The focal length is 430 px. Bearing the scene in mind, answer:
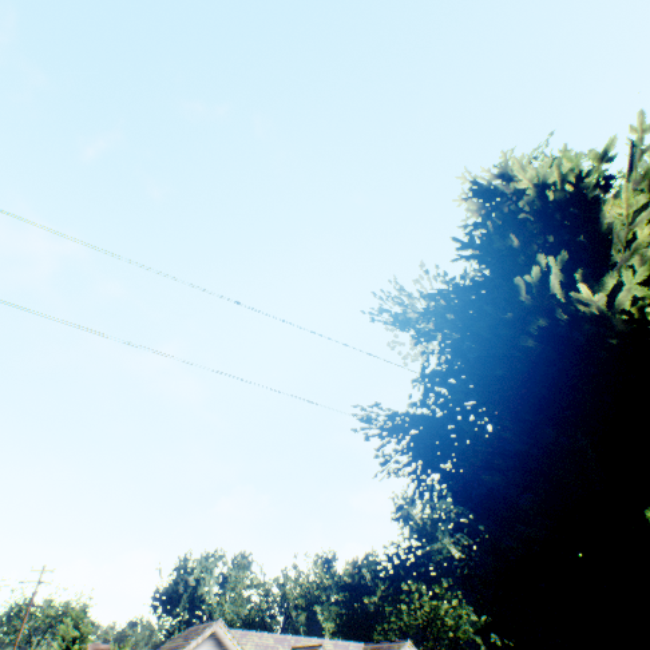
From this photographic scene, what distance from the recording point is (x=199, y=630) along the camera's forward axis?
2565cm

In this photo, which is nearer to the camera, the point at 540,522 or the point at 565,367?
the point at 565,367

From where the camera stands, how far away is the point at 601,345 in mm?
3706

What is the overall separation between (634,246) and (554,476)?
239 cm

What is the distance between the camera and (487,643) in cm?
691

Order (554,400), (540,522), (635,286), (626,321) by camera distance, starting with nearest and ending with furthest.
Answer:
1. (626,321)
2. (635,286)
3. (554,400)
4. (540,522)

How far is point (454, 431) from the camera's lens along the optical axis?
8281 mm

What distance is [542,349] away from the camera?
3991mm

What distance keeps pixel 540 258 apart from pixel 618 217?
1292mm

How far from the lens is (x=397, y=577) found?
72.0 meters

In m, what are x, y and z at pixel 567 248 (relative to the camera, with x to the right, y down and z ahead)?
(2.64, -0.83, 5.05)

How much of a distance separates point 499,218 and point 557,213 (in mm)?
600

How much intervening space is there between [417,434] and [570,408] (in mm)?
5008

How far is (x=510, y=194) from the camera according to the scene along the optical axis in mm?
5927

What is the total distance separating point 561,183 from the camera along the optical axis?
5.16 meters

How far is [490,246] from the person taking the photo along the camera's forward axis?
17.4ft

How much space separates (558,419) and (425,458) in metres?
5.83

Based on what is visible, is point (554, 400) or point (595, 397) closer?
point (595, 397)

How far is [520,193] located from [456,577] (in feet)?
29.8

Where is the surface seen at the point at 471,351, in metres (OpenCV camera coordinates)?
(1.47, 0.28, 4.53)

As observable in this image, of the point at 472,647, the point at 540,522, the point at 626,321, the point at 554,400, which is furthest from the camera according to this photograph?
the point at 540,522

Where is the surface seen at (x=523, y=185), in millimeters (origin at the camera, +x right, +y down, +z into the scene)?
(2197, -1552, 5134)

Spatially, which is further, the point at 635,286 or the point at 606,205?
the point at 606,205
